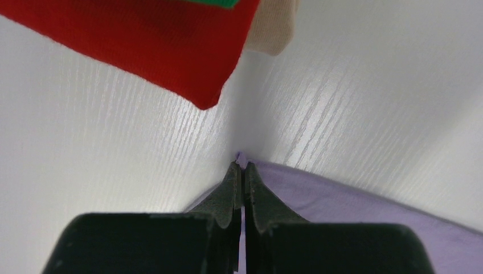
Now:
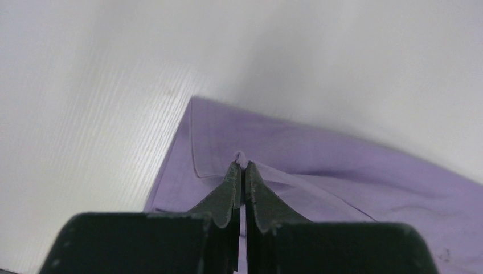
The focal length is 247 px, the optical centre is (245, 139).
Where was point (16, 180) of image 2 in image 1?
out of view
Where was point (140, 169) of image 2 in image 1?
out of view
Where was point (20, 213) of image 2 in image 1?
out of view
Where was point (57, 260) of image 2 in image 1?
on the gripper
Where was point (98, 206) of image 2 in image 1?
out of view
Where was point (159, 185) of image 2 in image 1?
out of view
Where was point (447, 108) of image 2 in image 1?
out of view
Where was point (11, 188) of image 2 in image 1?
out of view
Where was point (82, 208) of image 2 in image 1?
out of view
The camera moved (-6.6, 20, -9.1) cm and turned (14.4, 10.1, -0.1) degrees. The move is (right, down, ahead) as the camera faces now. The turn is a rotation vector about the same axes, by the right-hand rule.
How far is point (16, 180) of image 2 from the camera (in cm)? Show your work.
In image 1: out of view, so can't triangulate
Estimated depth: about 22.9 cm
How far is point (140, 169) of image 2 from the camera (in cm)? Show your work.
In image 1: out of view, so can't triangulate
Estimated depth: about 24.2 cm
